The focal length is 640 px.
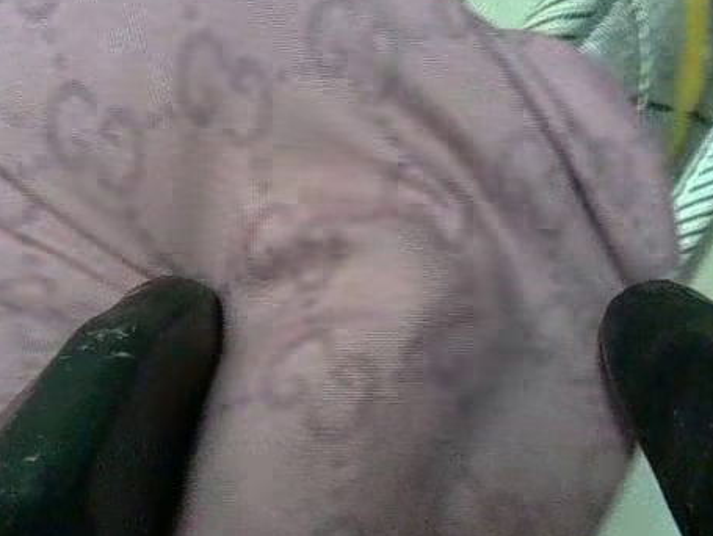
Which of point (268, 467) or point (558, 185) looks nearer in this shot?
point (268, 467)

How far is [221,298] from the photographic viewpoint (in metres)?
0.097

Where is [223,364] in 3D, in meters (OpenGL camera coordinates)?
(-0.019, -0.014, -0.091)

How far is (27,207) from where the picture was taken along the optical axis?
0.101 metres

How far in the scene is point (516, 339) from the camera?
9.4cm

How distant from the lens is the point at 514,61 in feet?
0.313

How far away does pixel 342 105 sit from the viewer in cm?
9.1

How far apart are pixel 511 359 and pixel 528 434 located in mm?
12

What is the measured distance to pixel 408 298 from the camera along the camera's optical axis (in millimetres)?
80

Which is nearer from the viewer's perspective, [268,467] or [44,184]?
[268,467]

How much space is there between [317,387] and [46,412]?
0.096 ft

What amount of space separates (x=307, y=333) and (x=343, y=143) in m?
0.028

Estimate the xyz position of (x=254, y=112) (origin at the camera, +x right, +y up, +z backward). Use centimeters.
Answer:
(-1.5, 2.2, -9.3)

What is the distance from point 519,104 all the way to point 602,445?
0.177 feet

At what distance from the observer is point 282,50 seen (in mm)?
93

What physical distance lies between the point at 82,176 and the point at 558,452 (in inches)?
3.30

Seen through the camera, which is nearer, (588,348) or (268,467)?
(268,467)

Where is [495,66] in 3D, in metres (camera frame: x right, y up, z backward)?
(0.021, 0.030, -0.093)

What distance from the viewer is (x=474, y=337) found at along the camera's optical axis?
8.6 centimetres

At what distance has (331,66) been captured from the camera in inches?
3.63

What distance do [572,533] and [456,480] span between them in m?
0.022
